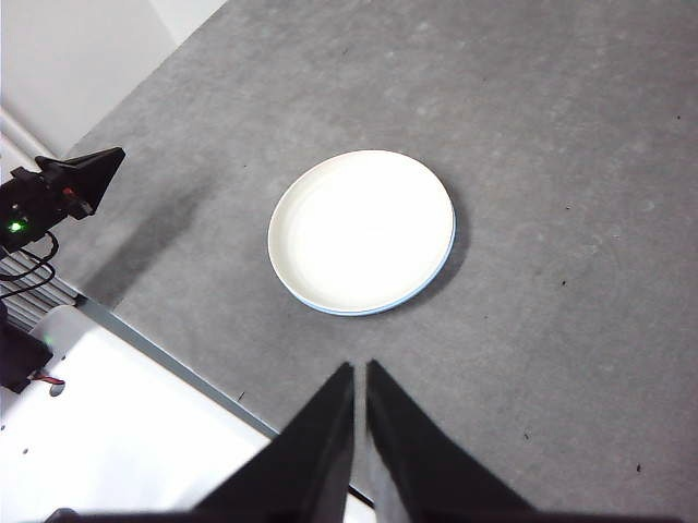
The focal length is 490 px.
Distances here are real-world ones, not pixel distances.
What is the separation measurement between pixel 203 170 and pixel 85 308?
0.233 metres

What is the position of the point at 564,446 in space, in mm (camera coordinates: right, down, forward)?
(163, 147, 390)

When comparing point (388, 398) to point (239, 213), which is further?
point (239, 213)

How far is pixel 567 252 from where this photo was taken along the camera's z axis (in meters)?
0.475

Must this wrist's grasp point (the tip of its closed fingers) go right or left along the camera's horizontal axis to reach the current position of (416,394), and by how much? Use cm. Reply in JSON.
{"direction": "right", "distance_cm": 5.1}

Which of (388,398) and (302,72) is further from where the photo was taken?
(302,72)

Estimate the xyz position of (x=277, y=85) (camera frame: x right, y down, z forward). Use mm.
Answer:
(-120, -262, 739)

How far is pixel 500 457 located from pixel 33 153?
1424 millimetres

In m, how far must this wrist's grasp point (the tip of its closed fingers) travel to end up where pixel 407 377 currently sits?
0.342

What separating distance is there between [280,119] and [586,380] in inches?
20.10

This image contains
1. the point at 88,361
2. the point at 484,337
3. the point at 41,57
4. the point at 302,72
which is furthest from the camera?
the point at 41,57

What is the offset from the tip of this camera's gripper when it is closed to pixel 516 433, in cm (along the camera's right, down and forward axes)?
(12.9, 11.2, 28.1)

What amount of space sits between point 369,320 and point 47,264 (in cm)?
45.8

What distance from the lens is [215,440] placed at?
1.531 ft

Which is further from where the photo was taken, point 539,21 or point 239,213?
point 539,21

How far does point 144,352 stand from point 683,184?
58.6 cm

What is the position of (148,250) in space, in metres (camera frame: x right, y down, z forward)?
(-0.265, -0.013, 0.627)

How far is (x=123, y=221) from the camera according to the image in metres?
0.667

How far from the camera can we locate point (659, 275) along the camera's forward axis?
0.442 metres

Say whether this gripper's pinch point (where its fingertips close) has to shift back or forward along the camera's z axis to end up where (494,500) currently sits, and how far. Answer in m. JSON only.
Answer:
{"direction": "back", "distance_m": 0.055}

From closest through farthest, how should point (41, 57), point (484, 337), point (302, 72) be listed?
1. point (484, 337)
2. point (302, 72)
3. point (41, 57)

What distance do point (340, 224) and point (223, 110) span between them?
1.054ft

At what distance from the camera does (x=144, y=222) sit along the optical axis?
65.6 centimetres

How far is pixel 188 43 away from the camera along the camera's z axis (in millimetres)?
871

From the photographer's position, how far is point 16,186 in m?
0.479

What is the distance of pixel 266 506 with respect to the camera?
6.7 cm

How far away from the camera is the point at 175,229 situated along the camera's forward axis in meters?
0.636
